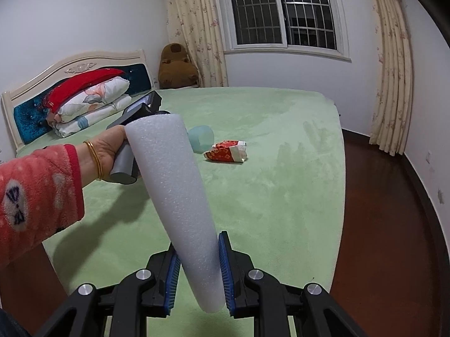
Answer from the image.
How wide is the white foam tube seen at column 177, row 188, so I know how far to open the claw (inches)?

1.0 in

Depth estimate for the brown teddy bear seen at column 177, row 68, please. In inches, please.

82.2 in

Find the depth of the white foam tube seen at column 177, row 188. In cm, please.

8.7 cm

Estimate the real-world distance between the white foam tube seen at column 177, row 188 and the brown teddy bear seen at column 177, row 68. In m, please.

2.565 m

